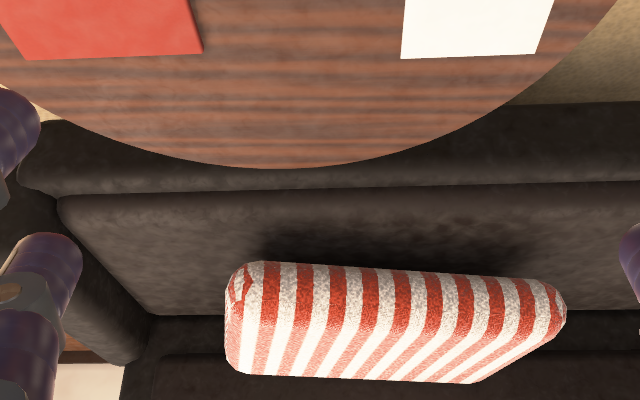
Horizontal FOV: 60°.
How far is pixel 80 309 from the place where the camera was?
5.081ft

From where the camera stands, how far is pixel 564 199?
1310mm

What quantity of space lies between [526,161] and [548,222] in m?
0.18

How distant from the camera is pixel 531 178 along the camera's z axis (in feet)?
4.28

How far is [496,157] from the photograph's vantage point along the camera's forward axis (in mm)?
1295

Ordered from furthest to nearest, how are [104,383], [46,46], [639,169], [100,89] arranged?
[104,383] → [639,169] → [100,89] → [46,46]

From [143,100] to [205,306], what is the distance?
1.01 meters

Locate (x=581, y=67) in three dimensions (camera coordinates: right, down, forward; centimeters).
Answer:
(73.8, -37.4, 157.8)

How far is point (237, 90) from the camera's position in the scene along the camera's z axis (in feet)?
3.29

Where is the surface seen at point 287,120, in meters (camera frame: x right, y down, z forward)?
(-0.062, -0.153, 1.074)

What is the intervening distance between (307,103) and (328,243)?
0.53 m

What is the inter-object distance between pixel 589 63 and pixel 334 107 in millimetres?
920

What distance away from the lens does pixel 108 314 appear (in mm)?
1679

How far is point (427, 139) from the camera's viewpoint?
1.12 metres

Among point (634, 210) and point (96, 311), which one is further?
point (96, 311)

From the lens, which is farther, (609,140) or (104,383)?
(104,383)

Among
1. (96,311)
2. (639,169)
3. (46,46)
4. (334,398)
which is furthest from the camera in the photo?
(334,398)

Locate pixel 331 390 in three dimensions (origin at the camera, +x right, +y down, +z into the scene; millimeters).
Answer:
(38, 628, 1841)

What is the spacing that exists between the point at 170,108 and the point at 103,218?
46.9cm

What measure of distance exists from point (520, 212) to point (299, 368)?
771 millimetres

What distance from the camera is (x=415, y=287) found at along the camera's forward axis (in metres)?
1.33

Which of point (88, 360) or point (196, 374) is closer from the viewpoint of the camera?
point (196, 374)

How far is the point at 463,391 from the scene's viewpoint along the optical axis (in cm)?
181.4
